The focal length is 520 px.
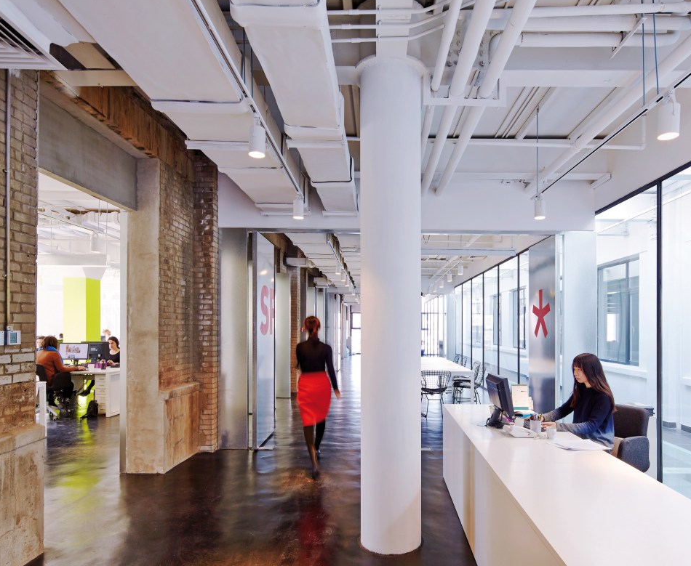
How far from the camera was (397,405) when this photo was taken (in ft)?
12.6

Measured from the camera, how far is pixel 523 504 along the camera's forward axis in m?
2.41

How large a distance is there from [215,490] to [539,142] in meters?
4.98

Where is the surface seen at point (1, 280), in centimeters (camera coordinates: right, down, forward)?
(-237, -2, 378)

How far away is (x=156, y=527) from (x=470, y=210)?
5067 mm

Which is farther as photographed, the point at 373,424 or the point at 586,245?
the point at 586,245

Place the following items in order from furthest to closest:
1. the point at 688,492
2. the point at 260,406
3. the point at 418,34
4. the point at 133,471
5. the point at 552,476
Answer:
the point at 260,406, the point at 133,471, the point at 688,492, the point at 418,34, the point at 552,476

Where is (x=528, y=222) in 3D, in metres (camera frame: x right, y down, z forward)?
(2.50, -0.82, 6.91)

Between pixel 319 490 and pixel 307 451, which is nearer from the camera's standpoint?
pixel 319 490

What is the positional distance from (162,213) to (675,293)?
5649 mm

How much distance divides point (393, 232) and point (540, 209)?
9.18 ft

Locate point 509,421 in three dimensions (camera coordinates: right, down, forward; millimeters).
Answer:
(1321, 1107, 4119)

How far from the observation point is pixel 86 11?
8.80 feet

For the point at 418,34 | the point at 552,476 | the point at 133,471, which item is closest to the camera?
the point at 552,476

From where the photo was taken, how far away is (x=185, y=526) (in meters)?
4.48

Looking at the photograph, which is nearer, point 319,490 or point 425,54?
point 425,54

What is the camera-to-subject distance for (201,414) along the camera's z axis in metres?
7.01

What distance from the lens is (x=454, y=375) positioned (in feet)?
32.6

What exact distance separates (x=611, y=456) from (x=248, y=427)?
4897 millimetres

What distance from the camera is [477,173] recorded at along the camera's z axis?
6.69 metres

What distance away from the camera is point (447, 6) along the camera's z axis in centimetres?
349

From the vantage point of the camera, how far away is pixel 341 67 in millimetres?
3974

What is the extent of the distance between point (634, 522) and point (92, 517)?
440 cm
